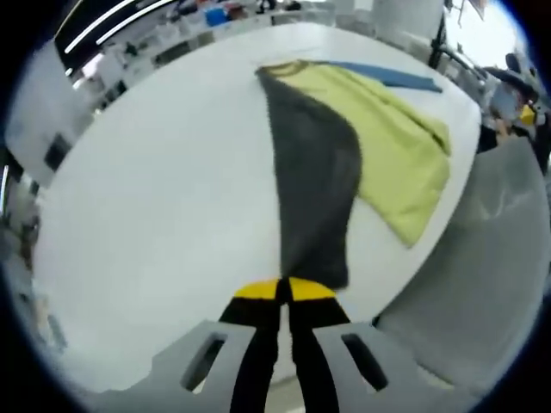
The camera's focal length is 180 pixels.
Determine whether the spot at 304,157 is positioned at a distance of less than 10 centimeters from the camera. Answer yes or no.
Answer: no
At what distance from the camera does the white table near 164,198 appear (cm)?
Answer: 22.6 centimeters
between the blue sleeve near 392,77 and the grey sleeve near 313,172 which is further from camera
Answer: the blue sleeve
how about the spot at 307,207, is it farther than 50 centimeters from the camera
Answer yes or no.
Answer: no
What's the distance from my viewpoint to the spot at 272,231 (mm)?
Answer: 194 millimeters
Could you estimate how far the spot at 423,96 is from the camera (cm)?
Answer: 30.8 centimeters
